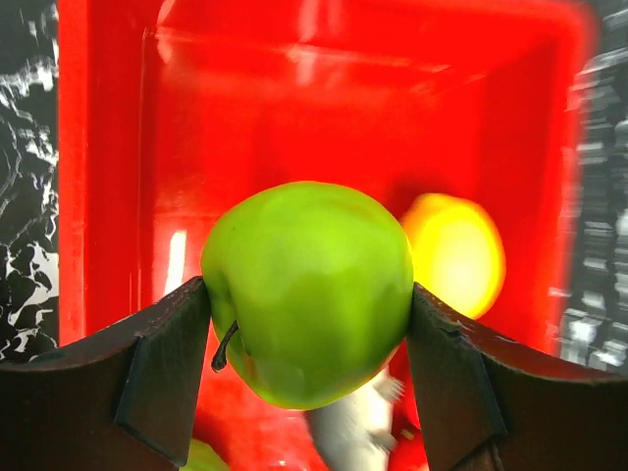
which one is more distant the green fruit seen at x=306, y=265 or the red tray
Answer: The red tray.
Set the gripper width for the green fruit seen at x=306, y=265: how wide is it?
Answer: 70mm.
